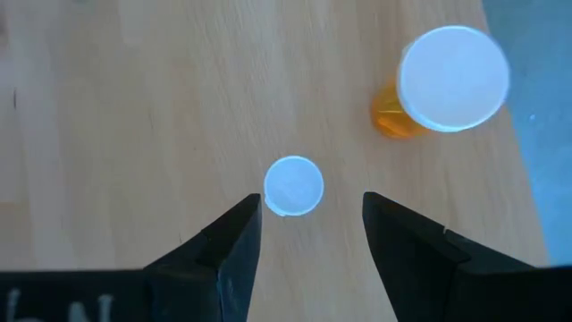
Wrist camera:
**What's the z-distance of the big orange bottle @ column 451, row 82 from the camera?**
Approximately 5 in.

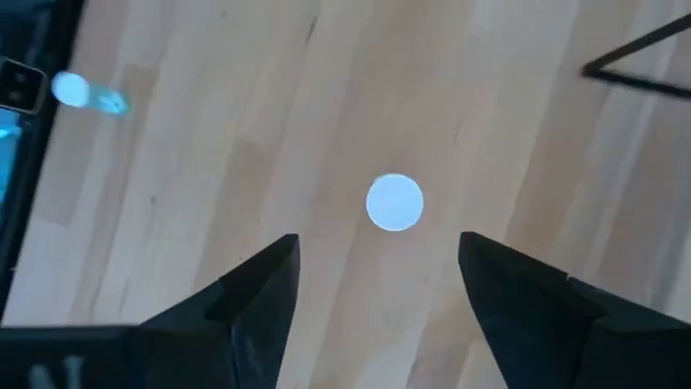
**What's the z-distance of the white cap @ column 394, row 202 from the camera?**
Approximately 11 in.

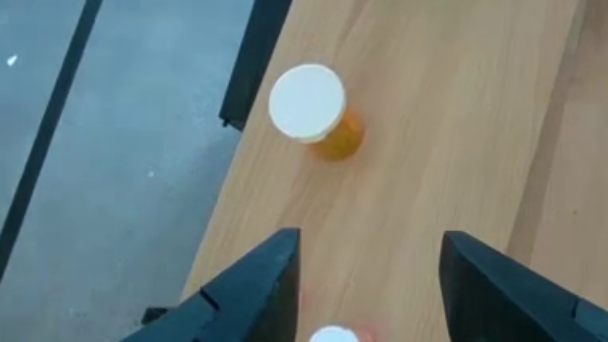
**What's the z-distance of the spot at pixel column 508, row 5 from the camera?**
Approximately 13 in.

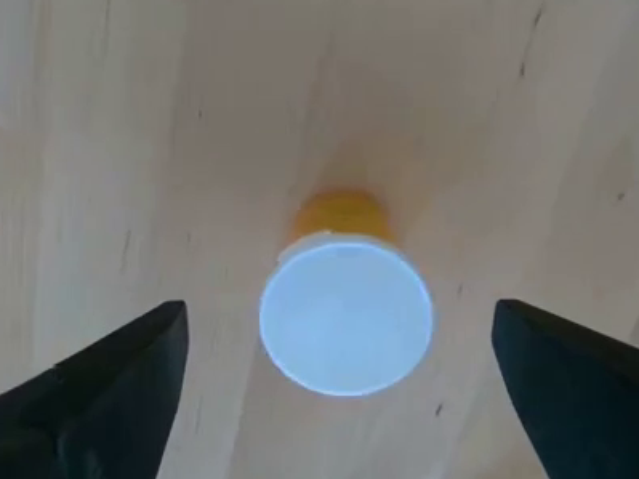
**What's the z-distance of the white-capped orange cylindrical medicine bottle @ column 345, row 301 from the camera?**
Approximately 5 in.

